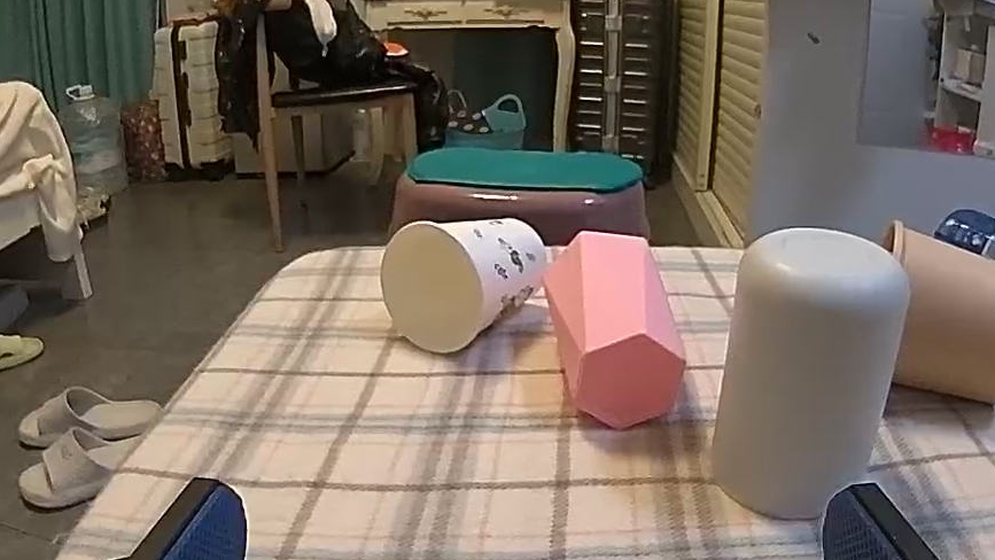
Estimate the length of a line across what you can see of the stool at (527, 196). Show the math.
Physical size ≈ 31.7 cm
Endpoints: (395, 191), (645, 202)
Size in the image = √((645 - 395)² + (202 - 191)²) = 250 px
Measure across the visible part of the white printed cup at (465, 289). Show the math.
Physical size ≈ 6.6 cm
Endpoints: (463, 221), (467, 346)
Size in the image = √((467 - 463)² + (346 - 221)²) = 125 px
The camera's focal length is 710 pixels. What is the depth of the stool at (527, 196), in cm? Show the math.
Distance from the camera = focal length · physical size / size in the image = 710 · 31.7 / 250 = 90.0 cm
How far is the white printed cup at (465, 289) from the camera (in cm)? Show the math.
Distance from the camera = focal length · physical size / size in the image = 710 · 6.6 / 125 = 37.5 cm
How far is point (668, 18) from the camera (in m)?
2.35
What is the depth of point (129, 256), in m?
1.90
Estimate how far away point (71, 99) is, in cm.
233.3
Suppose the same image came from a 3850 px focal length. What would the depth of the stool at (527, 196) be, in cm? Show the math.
Distance from the camera = focal length · physical size / size in the image = 3850 · 31.7 / 250 = 488.2 cm
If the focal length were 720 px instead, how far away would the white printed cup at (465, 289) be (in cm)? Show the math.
Distance from the camera = focal length · physical size / size in the image = 720 · 6.6 / 125 = 38.0 cm
